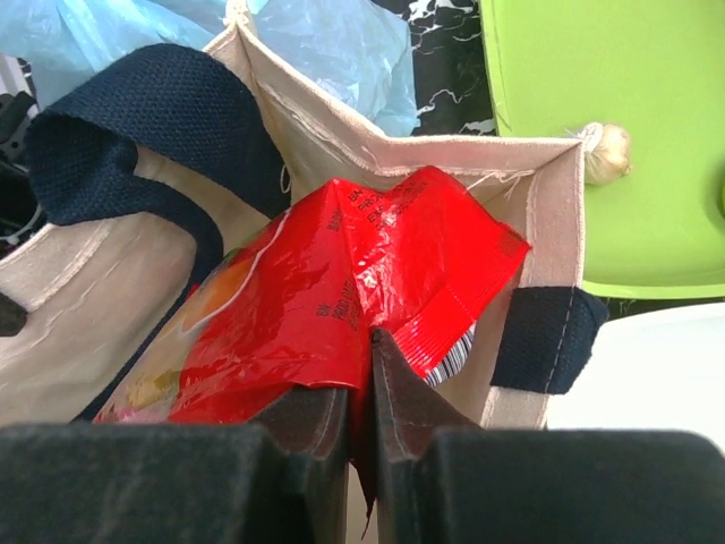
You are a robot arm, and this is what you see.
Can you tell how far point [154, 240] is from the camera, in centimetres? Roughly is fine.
It's 20 cm away.
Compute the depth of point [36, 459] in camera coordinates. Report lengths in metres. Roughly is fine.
About 0.03 m.
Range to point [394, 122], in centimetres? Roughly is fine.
Maybe 36 cm.
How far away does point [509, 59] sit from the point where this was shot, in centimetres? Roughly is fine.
Depth: 43 cm.
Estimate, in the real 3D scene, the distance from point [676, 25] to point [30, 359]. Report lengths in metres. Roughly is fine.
Close to 0.54 m.
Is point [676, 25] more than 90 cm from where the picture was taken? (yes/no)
no
